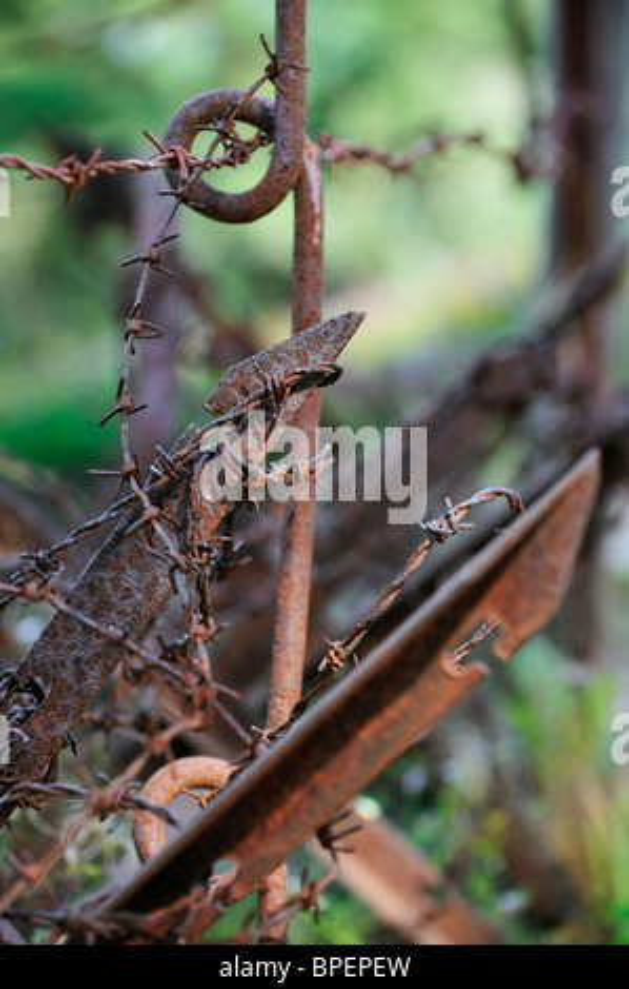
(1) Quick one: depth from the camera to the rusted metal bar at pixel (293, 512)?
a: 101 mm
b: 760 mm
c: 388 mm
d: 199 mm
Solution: b
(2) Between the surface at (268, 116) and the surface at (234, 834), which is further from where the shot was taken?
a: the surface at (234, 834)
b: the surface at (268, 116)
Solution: b
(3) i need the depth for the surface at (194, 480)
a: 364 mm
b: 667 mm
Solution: b
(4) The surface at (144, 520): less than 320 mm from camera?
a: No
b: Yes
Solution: a
